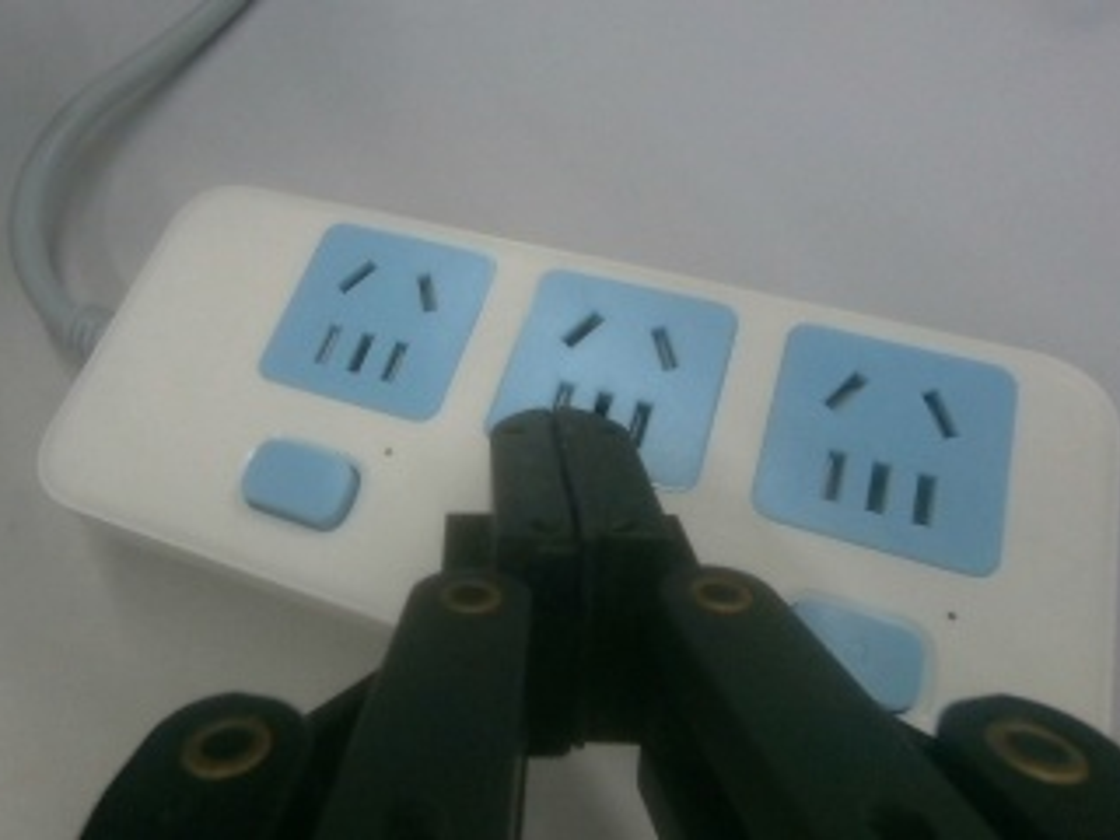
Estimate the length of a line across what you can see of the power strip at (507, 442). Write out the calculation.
Real span ≈ 16.2 cm
Endpoints: (94, 357), (1115, 568)
Span in the image = √((1115 − 94)² + (568 − 357)²) = 1043 px
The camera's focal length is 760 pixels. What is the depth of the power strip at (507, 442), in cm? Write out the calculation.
Depth = focal length × real span / span in the image = 760 × 16.2 / 1043 = 11.8 cm
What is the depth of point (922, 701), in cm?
9.8
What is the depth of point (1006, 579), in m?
0.10
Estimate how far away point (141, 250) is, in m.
0.18
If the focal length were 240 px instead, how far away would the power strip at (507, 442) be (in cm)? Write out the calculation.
Depth = focal length × real span / span in the image = 240 × 16.2 / 1043 = 3.7 cm
